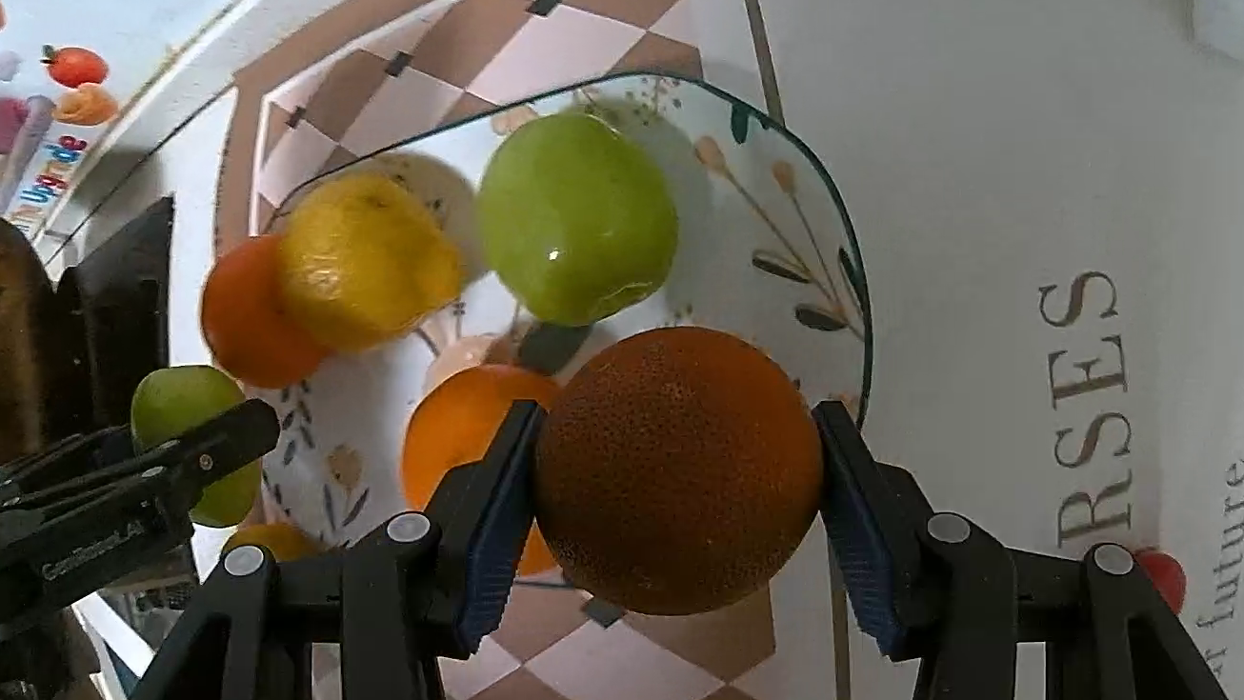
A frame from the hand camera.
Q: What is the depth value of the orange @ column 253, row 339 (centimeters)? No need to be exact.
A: Approx. 18 centimeters.
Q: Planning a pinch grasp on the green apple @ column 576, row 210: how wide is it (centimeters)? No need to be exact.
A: Approx. 5 centimeters.
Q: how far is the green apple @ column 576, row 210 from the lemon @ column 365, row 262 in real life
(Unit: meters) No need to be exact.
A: Approx. 0.08 meters.
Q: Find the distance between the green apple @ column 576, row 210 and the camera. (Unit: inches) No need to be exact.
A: Approx. 6 inches.
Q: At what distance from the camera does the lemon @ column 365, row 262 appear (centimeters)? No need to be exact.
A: Approx. 17 centimeters.
